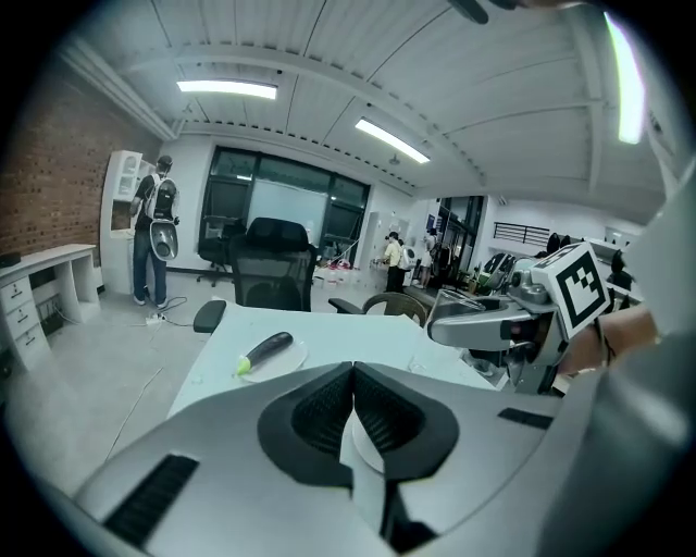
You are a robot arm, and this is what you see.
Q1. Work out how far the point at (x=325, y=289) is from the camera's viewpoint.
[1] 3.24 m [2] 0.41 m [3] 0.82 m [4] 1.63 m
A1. 1

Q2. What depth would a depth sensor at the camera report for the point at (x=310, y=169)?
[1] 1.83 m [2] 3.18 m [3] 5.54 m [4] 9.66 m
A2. 2

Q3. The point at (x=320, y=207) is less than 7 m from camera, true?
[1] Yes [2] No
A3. 1

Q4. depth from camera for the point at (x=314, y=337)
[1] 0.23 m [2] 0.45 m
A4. 2

